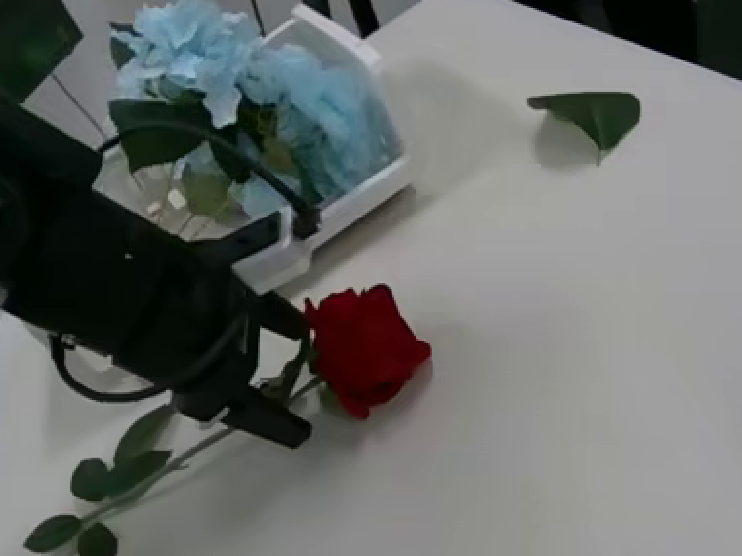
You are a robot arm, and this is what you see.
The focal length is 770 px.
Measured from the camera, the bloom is 49.5 cm away.
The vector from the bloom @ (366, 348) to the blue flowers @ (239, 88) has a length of 29.2 cm.
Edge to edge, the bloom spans 6.7 cm.
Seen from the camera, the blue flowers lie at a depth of 65.0 cm.
